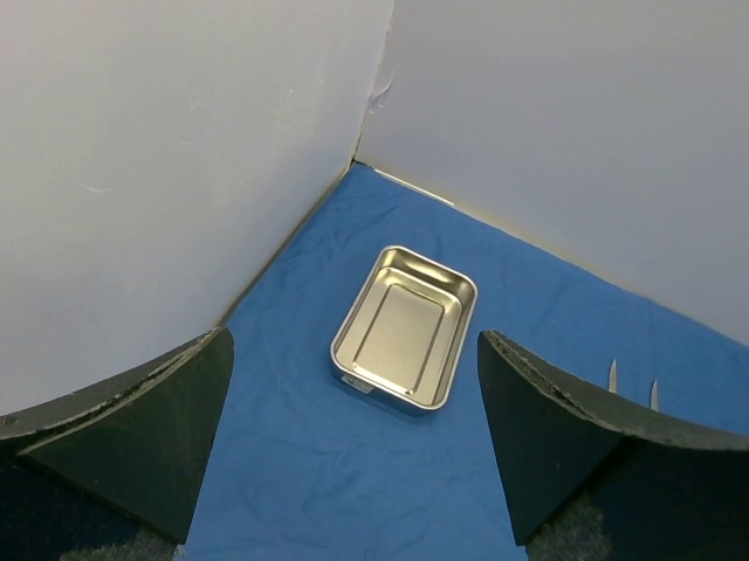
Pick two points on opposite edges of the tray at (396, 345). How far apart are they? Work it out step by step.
Actual span ≈ 16.4 cm
Edge pixels: (350, 310), (462, 343)
Span in the image = √((462 - 350)² + (343 - 310)²) = 117 px
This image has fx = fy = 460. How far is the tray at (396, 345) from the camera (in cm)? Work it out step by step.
Distance from the camera = focal length · actual span / span in the image = 460 · 16.4 / 117 = 64.5 cm
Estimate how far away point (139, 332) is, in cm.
42.9
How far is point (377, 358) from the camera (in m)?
0.627
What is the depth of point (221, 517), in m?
0.466
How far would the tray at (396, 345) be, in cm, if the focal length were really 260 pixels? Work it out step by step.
Distance from the camera = focal length · actual span / span in the image = 260 · 16.4 / 117 = 36.4 cm
